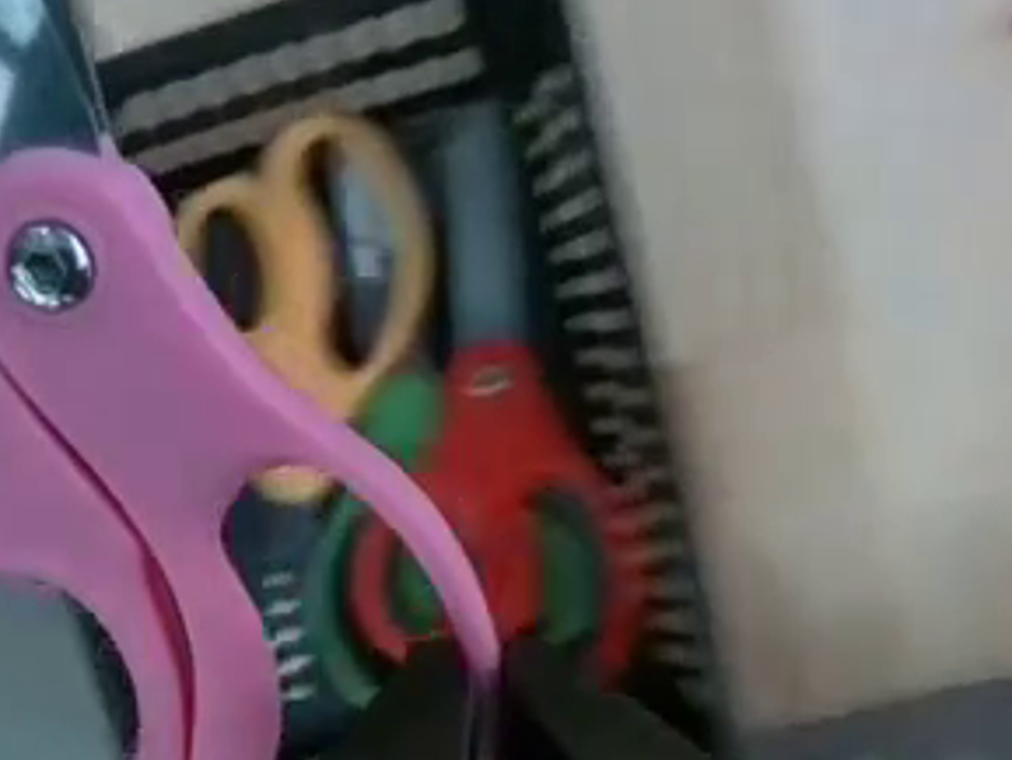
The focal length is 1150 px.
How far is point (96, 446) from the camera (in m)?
0.095
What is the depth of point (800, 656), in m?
0.246
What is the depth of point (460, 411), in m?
0.229
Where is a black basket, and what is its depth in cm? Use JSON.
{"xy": [439, 36], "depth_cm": 18.9}
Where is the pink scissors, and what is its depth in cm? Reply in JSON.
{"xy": [141, 415], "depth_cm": 9.4}
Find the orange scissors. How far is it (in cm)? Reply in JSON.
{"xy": [274, 201], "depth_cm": 21.6}
